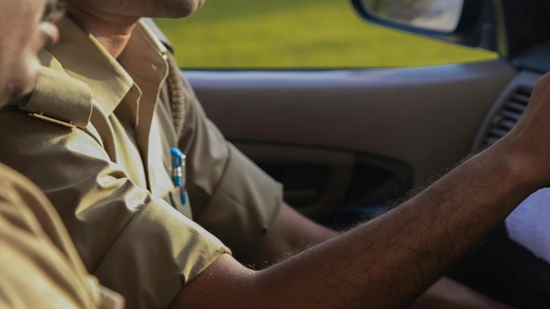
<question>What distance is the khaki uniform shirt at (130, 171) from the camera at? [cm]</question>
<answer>Around 206.1 centimeters</answer>
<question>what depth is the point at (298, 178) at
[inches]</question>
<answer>Around 105.8 inches</answer>
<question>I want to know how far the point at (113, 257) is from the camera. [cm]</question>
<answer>Around 185.4 centimeters</answer>
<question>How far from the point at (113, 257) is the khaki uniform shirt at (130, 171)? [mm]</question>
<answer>Around 222 millimeters</answer>
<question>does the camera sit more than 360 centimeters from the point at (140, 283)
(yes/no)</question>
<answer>No</answer>
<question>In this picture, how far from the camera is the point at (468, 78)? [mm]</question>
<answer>Around 2652 millimeters</answer>
